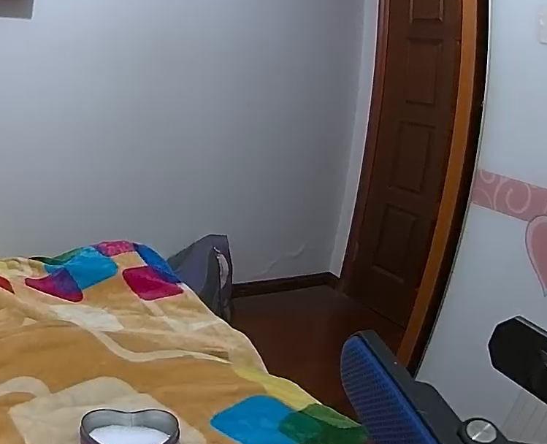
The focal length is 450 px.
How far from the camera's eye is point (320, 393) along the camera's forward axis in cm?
158.6

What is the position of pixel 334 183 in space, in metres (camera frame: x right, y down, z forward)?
(0.335, -0.204, 2.439)

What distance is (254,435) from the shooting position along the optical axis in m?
0.463

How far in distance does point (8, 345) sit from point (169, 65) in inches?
56.51

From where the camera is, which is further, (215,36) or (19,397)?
(215,36)

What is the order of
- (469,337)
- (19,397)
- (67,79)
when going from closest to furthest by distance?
1. (19,397)
2. (469,337)
3. (67,79)

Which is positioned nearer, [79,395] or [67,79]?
[79,395]

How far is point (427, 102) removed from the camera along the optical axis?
2034mm

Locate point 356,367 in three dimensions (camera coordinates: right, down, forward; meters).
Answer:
(0.023, 0.038, 0.114)

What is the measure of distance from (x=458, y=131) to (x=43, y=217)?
1468 mm

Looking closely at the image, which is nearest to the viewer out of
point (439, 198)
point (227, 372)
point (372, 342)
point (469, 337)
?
point (372, 342)

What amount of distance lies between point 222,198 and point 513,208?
1265 millimetres

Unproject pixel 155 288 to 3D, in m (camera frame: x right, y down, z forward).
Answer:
(-0.253, 0.145, 0.945)

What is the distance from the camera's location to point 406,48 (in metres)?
2.099

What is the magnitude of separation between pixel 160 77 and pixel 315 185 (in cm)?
101.7

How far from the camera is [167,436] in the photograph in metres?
0.419

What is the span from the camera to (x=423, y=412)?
88 millimetres

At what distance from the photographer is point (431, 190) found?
2.044 m

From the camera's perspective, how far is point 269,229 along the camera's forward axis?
2.238 meters

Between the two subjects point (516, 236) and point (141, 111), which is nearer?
point (516, 236)

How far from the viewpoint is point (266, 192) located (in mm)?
2159

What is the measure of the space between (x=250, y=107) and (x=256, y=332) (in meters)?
0.992

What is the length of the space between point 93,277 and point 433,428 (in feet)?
3.086
